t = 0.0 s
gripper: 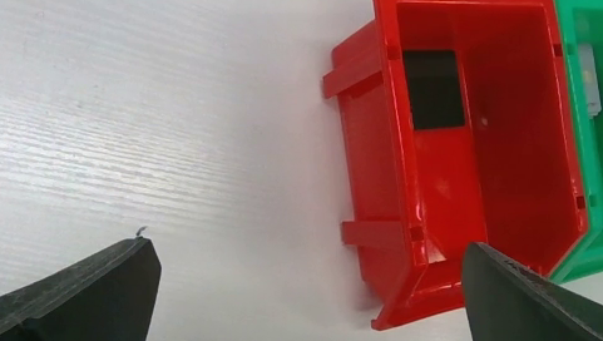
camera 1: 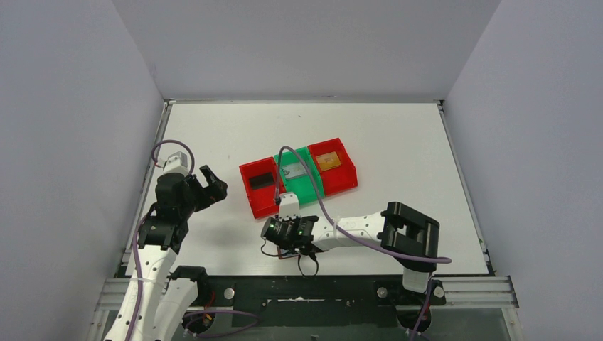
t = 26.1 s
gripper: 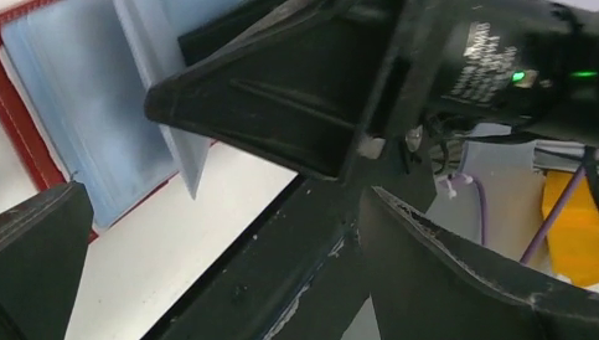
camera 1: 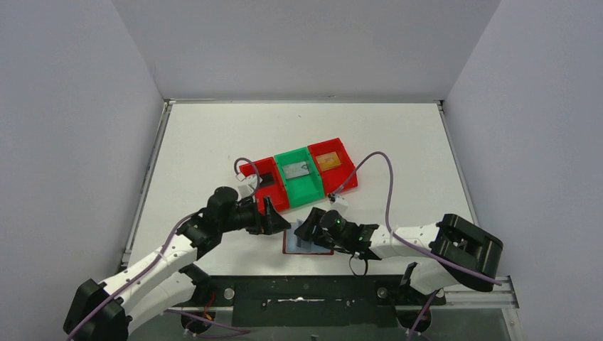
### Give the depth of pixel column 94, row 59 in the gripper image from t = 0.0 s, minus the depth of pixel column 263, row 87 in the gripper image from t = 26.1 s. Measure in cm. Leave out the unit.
8.9

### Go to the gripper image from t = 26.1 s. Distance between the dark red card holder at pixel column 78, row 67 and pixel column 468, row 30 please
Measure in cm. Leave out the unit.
15.6

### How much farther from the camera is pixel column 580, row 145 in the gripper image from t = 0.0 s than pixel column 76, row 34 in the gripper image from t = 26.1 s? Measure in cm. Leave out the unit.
9.1

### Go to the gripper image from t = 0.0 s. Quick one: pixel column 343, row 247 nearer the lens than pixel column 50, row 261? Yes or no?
No

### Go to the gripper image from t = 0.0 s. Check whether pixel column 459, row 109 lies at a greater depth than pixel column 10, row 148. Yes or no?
Yes

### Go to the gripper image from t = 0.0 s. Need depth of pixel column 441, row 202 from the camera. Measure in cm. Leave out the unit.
35.5

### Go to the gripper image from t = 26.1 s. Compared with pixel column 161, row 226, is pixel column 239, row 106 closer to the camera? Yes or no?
Yes

